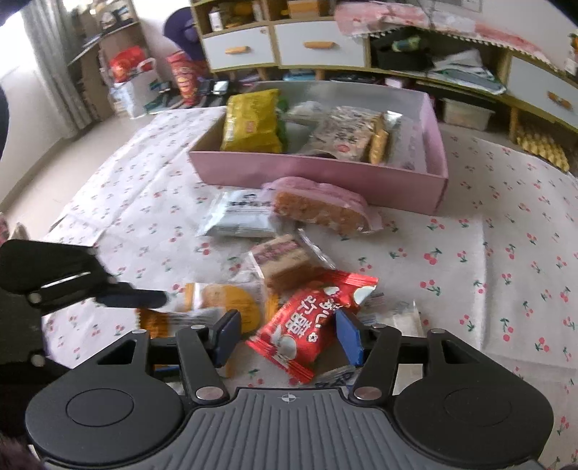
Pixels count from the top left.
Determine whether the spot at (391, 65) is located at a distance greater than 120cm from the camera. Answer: No
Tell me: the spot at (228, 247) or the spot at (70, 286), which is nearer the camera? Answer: The spot at (70, 286) is closest.
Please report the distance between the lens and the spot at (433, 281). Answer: About 18.3cm from the camera.
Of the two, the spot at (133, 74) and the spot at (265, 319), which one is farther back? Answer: I'd go with the spot at (133, 74).
